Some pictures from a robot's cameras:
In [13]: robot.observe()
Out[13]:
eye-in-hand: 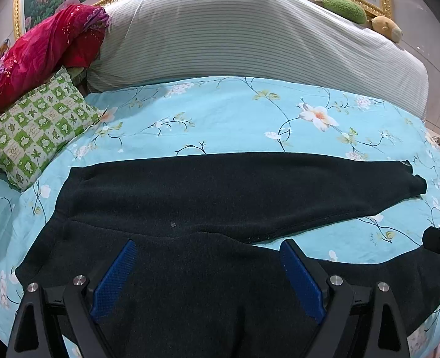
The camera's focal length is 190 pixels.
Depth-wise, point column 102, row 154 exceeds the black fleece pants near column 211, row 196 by 7 cm.
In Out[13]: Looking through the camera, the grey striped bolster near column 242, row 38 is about 44 cm away.
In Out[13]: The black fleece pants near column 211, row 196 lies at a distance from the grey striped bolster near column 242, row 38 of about 47 cm.
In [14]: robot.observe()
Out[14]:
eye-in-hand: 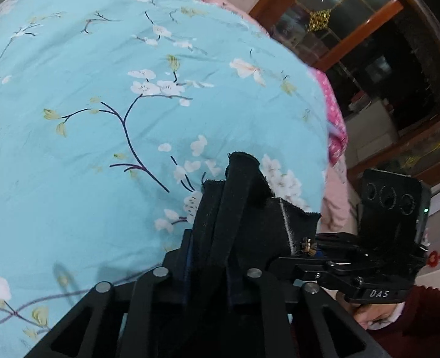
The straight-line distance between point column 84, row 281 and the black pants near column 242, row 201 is 13 cm.
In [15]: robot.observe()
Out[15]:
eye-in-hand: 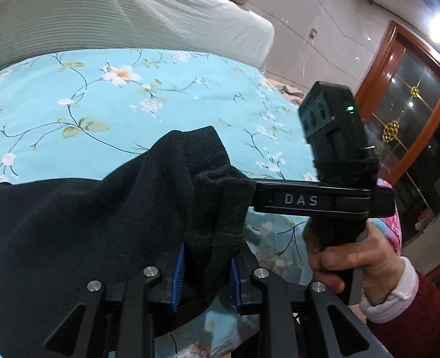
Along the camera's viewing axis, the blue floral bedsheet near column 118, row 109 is 31 cm out.
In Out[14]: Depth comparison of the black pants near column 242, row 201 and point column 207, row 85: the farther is point column 207, row 85.
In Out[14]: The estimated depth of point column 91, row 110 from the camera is 15 cm.
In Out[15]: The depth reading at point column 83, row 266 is 12 cm.
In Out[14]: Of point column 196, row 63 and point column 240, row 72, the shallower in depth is point column 196, row 63.
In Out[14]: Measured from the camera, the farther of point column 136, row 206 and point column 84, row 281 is point column 136, row 206.
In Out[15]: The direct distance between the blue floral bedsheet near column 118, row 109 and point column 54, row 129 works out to 13 cm.
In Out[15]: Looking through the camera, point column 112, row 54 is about 38 cm away.
